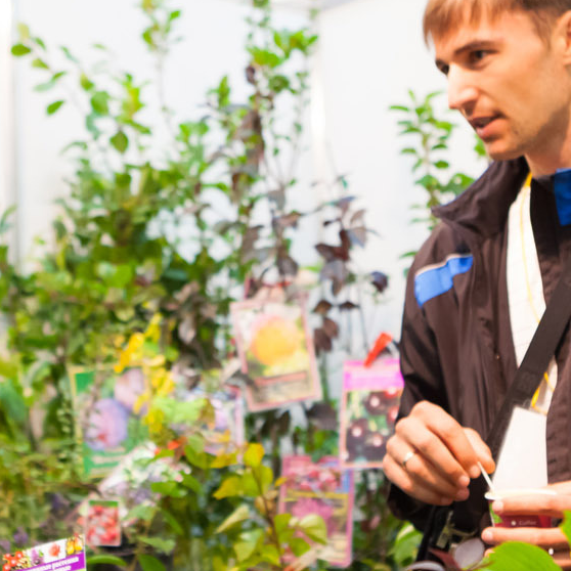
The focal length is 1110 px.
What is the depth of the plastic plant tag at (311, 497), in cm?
251.8
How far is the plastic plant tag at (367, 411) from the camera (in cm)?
238.1
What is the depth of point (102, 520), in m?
2.04
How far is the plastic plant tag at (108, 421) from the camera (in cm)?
235.0
